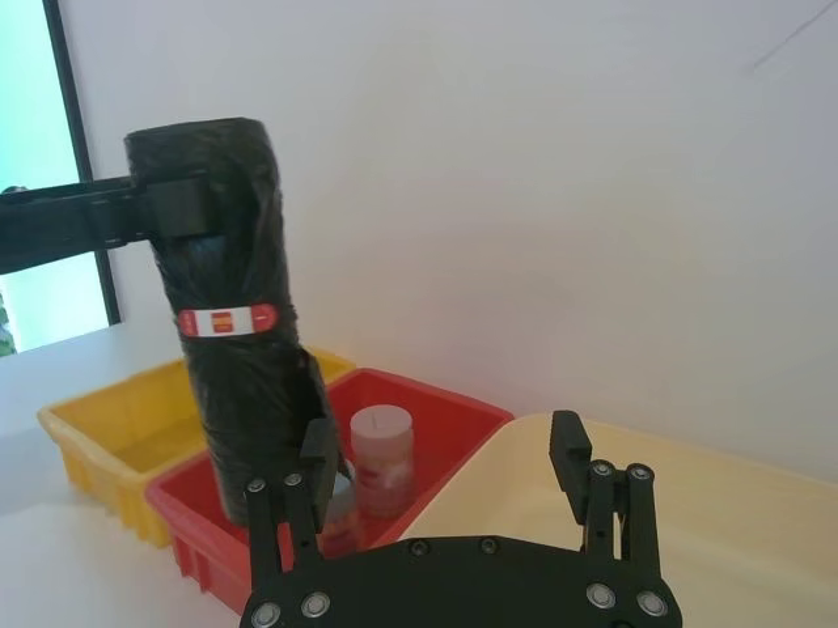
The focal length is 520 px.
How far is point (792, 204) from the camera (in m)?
0.36
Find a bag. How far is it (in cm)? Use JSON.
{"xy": [229, 329], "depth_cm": 19.2}
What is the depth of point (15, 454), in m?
0.52
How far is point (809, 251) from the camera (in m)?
0.36
